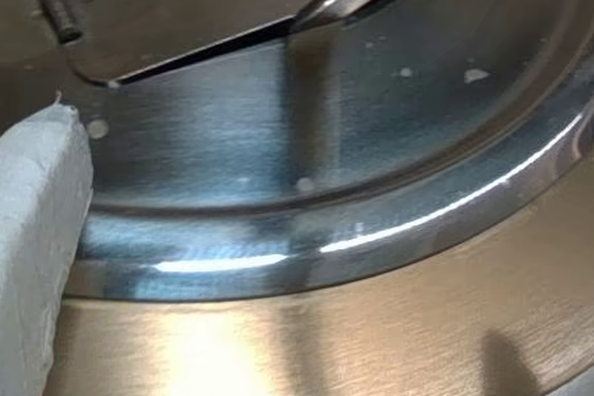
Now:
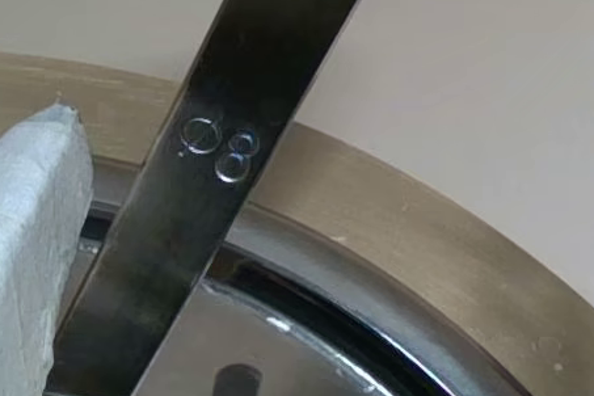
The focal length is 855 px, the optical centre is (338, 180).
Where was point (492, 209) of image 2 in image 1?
out of view
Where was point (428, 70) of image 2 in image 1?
out of view
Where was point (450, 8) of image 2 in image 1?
out of view
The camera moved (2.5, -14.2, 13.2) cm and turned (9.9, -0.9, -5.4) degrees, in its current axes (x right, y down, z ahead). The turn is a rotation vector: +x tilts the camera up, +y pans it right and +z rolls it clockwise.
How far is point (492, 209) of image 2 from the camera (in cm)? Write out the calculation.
Same point in image 1: out of view, so can't triangulate
Estimated depth ≈ 19.4 cm
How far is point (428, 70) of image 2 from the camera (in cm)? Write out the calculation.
Same point in image 1: out of view, so can't triangulate
Estimated depth ≈ 22.1 cm
